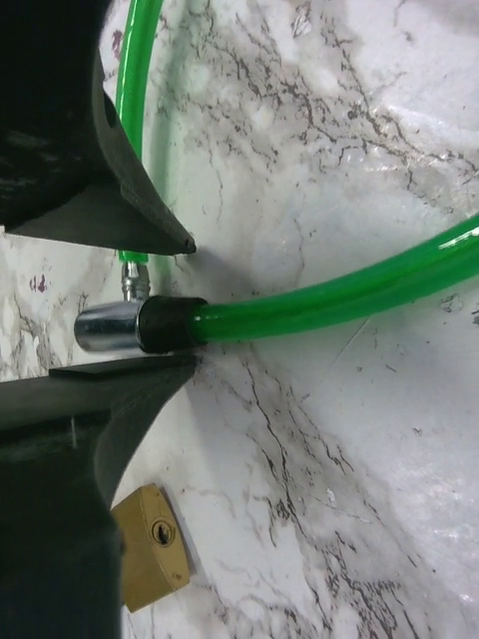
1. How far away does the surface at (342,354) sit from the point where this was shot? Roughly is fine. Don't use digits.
four inches
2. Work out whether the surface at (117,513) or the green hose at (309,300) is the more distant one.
the surface at (117,513)
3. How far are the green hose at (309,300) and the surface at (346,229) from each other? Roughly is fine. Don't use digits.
one inch
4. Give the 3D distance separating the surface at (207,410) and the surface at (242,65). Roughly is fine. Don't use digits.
five inches
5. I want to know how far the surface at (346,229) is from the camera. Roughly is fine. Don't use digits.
five inches
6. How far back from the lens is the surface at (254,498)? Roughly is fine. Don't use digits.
five inches
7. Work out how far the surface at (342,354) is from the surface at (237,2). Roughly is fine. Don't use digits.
six inches
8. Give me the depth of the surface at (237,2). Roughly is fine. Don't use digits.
six inches
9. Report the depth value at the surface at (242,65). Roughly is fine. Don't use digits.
six inches
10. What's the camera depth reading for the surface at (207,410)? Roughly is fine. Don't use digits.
six inches
